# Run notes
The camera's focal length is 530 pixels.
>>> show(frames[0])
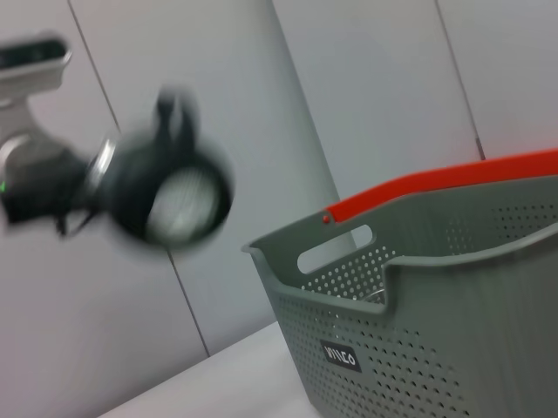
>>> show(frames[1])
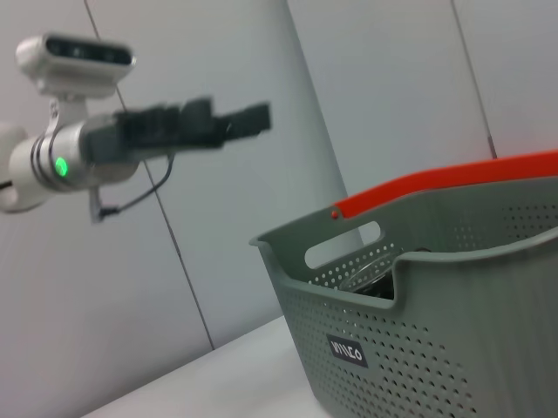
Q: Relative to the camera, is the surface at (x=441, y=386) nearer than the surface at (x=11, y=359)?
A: Yep
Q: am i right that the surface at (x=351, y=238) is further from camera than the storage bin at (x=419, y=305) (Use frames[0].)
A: Yep
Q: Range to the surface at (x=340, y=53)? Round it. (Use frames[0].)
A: The surface at (x=340, y=53) sits about 31 inches away.
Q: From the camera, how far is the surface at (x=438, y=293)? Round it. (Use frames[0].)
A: I'd estimate 12 inches.
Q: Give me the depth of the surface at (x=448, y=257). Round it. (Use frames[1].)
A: Close to 11 inches.
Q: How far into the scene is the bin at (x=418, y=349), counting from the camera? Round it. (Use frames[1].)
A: Roughly 14 inches from the viewpoint.
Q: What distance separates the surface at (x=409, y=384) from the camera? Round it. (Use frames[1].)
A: It's about 15 inches away.
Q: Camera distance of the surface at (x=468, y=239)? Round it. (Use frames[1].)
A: The surface at (x=468, y=239) sits about 25 inches away.
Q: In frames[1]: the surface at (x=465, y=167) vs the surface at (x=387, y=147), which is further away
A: The surface at (x=387, y=147) is the more distant one.
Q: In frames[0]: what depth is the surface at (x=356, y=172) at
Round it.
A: I'd say 34 inches.
